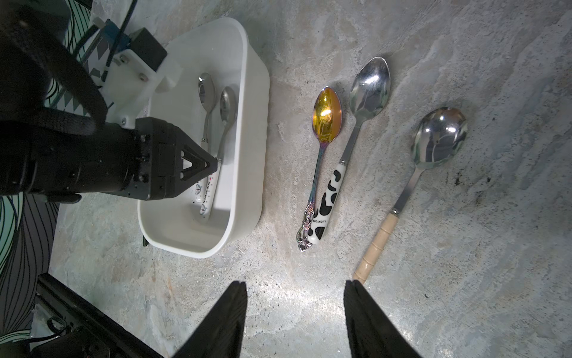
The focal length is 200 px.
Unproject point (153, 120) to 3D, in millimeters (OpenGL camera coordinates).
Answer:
(-118, 46, -175)

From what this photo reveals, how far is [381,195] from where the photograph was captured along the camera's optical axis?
0.191 meters

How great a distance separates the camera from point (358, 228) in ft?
0.650

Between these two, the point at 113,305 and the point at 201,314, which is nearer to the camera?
the point at 201,314

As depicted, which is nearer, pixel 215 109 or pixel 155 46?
pixel 155 46

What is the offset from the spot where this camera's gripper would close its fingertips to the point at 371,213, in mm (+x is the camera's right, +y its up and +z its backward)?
(79, 18, -99)

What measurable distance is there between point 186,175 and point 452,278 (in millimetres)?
265

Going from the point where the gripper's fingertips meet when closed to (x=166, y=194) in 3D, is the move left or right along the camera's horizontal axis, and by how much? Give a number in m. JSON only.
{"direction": "left", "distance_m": 0.114}

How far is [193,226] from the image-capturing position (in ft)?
0.930

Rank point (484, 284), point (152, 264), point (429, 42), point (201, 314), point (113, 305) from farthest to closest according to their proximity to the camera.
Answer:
point (113, 305), point (152, 264), point (201, 314), point (429, 42), point (484, 284)

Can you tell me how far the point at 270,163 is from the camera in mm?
248

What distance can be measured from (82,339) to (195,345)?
0.528m

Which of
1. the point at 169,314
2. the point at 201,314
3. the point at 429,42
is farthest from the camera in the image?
the point at 169,314

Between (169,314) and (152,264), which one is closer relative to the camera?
(169,314)

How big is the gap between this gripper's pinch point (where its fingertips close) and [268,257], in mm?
151

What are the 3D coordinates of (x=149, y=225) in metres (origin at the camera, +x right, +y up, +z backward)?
(-0.176, -0.057, -0.252)

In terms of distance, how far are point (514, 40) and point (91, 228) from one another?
68.8 centimetres

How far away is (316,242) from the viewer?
0.202 m

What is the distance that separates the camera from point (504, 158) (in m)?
0.156

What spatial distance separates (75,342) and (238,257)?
15.33 inches

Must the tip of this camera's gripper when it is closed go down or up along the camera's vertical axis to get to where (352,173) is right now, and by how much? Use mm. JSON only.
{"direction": "up", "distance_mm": 54}

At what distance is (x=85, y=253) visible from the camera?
1.409 feet

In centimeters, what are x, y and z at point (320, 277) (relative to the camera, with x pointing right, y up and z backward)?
(3.4, -9.8, -21.1)

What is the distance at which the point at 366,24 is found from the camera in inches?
8.33

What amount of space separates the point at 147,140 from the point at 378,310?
0.657ft

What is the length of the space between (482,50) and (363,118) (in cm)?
10.4

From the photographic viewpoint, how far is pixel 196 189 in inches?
11.08
